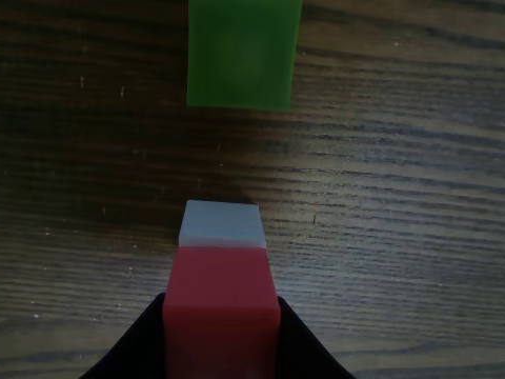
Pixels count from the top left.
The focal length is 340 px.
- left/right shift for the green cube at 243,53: right by 5mm
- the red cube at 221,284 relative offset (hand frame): right by 2mm, up by 18mm, back by 7mm
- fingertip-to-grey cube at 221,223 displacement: right by 0mm, up by 17mm, forward by 22mm
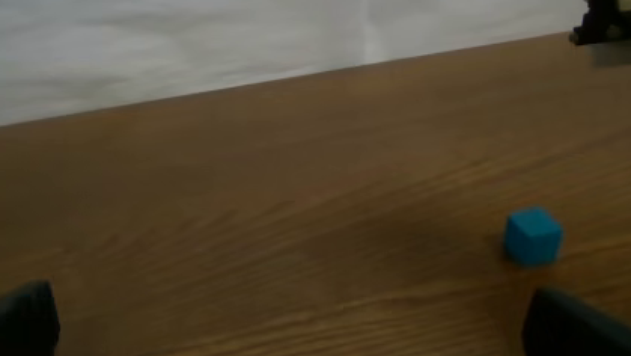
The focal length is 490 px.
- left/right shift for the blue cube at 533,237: right by 154mm
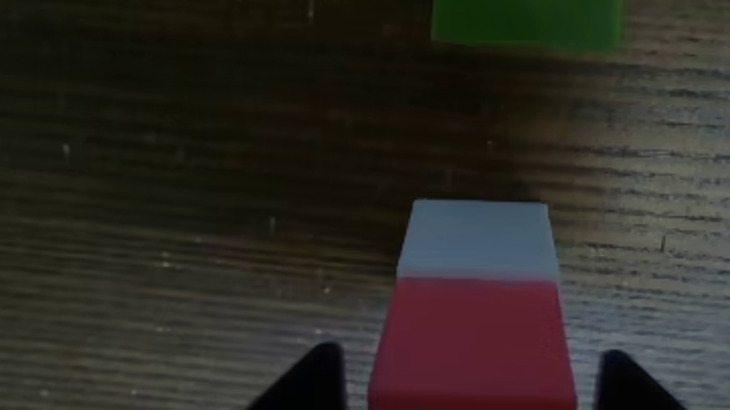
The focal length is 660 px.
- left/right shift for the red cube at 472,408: right by 2mm
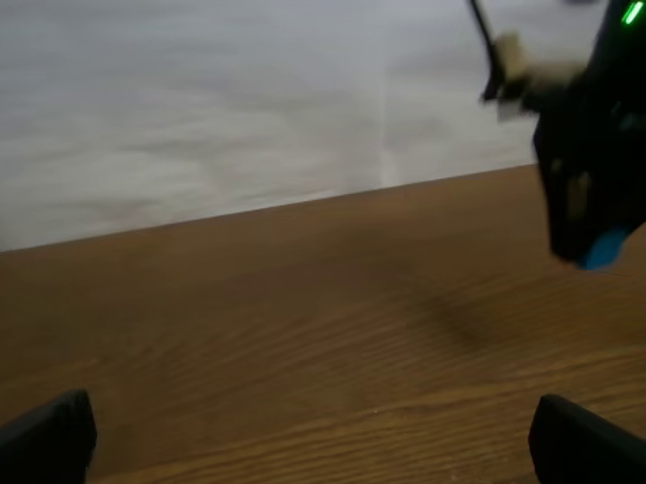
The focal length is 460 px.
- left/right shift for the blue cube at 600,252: right by 160mm
